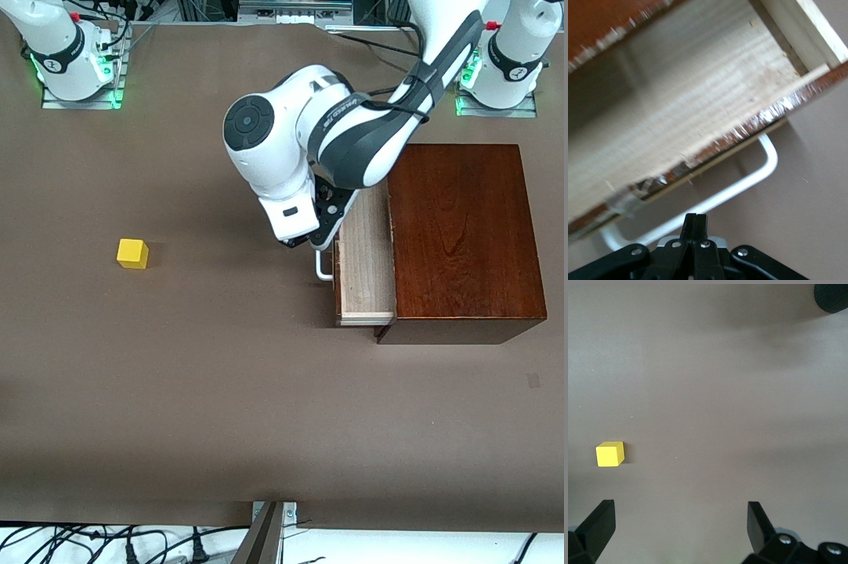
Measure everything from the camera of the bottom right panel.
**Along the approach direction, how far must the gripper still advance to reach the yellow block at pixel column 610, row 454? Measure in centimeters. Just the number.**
36.2

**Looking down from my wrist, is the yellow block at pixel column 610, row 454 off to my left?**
Yes.

